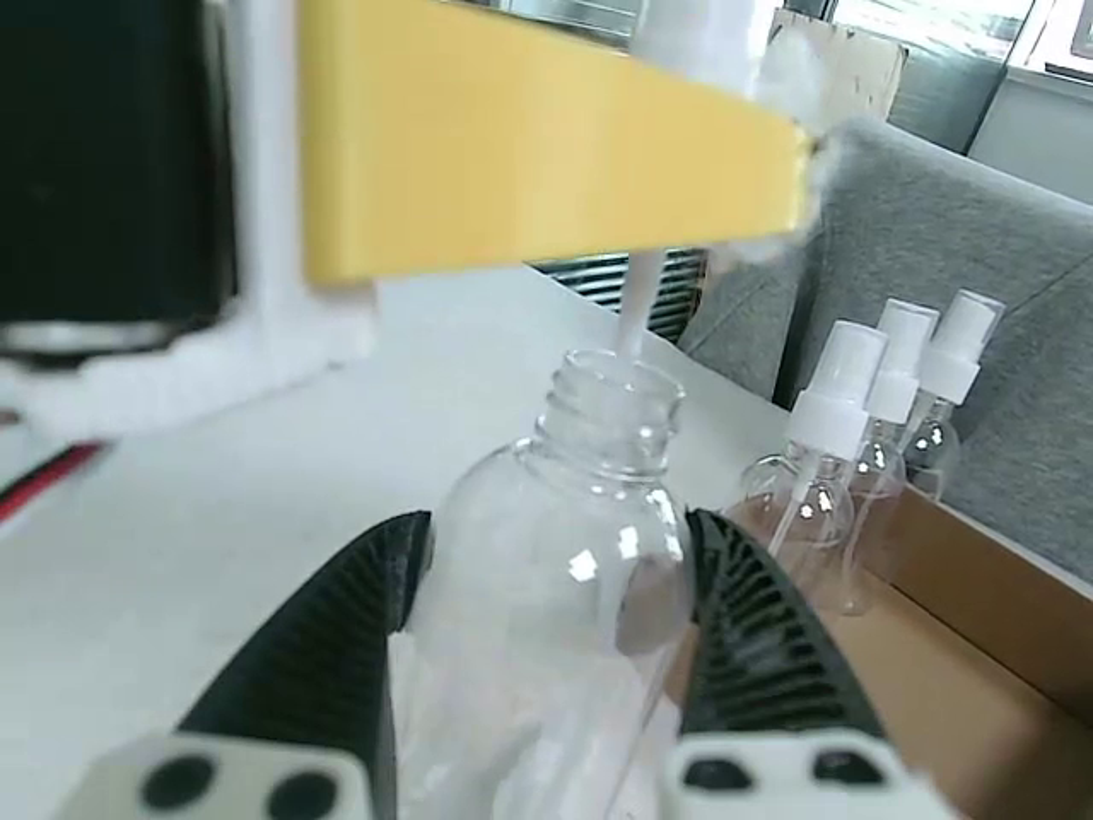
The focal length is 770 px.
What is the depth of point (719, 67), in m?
0.100
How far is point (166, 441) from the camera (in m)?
0.350
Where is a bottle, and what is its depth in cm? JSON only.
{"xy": [547, 515], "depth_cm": 11.3}
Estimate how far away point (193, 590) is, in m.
0.282
